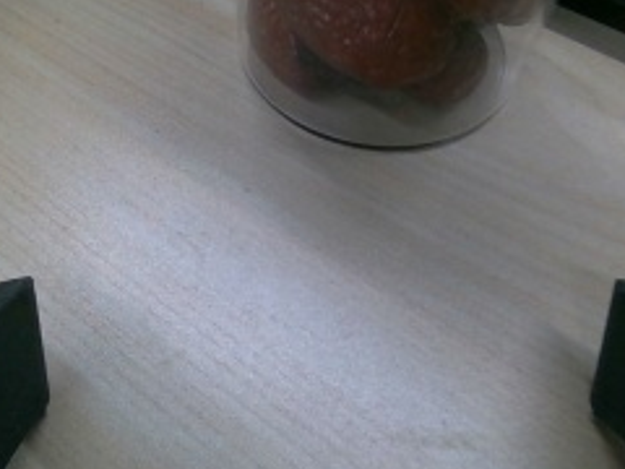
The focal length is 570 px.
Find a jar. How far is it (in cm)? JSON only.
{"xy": [389, 35], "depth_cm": 9.8}
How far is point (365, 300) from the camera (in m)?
0.10
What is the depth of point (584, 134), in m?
0.12
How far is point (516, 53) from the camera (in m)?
0.11
